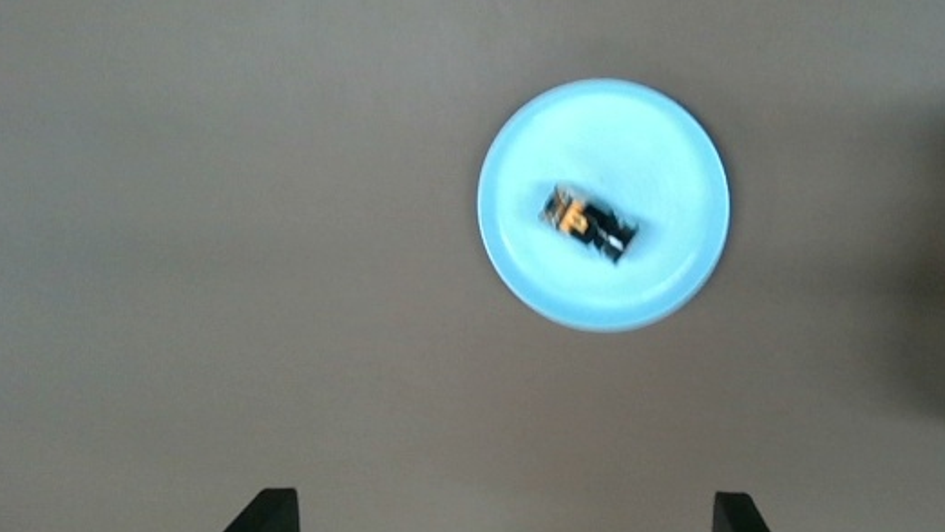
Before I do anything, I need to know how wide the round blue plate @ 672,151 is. About 18.7 cm, judging by the image.
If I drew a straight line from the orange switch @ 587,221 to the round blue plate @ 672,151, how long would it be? 8.2 cm or so.
